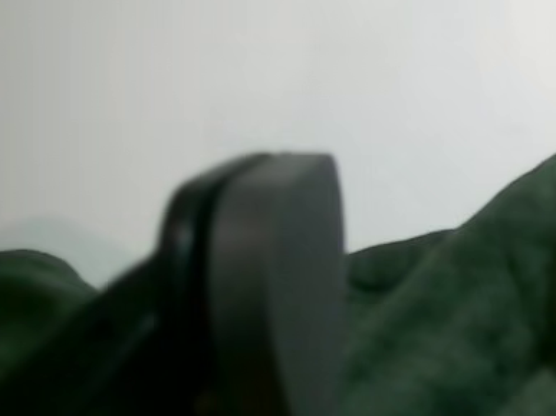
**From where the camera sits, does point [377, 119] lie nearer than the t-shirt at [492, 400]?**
no

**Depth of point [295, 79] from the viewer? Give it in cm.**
27.3

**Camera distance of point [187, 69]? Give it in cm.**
29.2

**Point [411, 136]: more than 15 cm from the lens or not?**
yes

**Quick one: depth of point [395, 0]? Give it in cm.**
26.8

